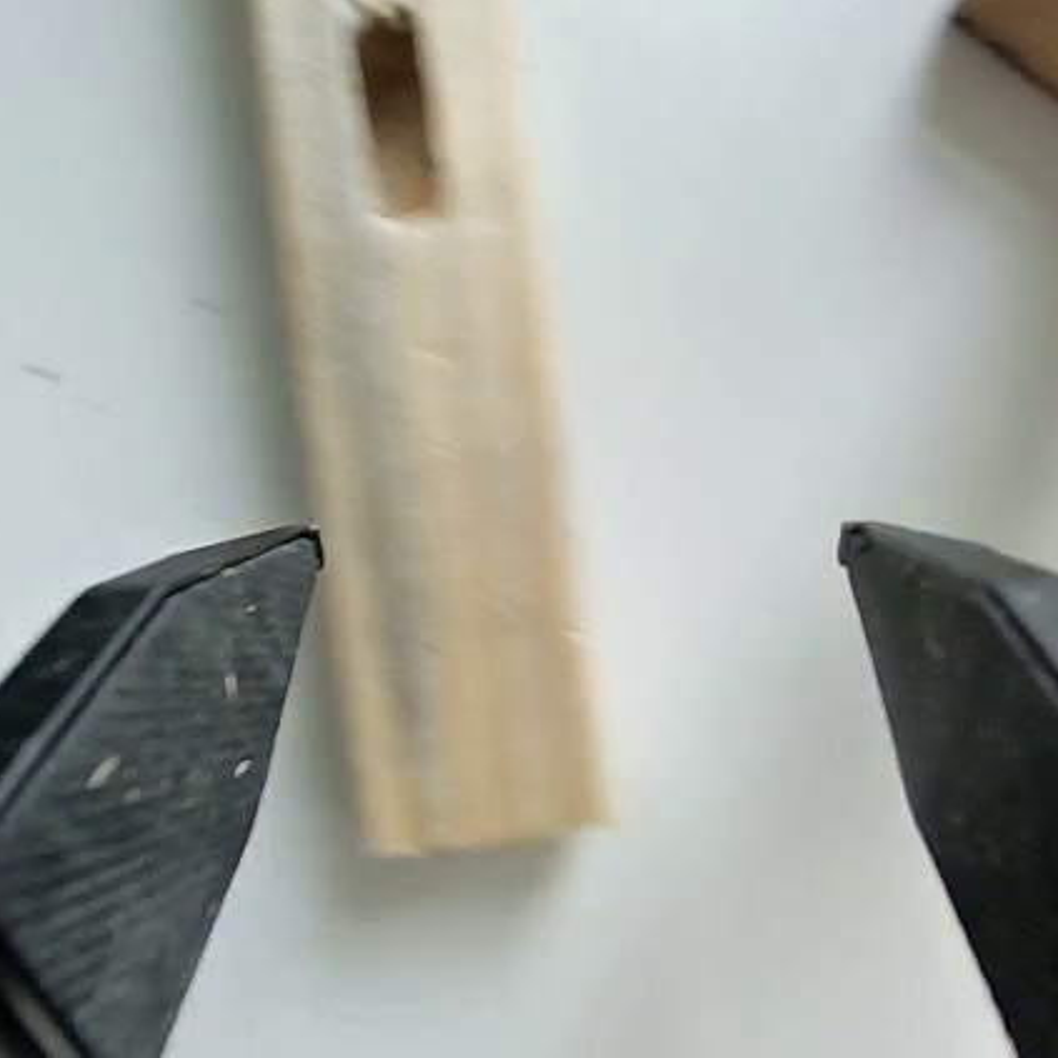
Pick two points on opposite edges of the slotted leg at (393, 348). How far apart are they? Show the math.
Physical size ≈ 3.6 cm
Edges: (295, 360), (541, 331)
Apparent size = √((541 - 295)² + (360 - 331)²) = 248 px
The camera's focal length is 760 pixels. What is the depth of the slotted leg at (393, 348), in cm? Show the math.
Depth = focal length · physical size / apparent size = 760 · 3.6 / 248 = 11.0 cm
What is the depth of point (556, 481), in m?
0.115
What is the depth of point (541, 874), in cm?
12.1
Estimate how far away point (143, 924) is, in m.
0.062
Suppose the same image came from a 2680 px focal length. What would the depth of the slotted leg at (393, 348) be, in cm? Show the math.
Depth = focal length · physical size / apparent size = 2680 · 3.6 / 248 = 38.9 cm
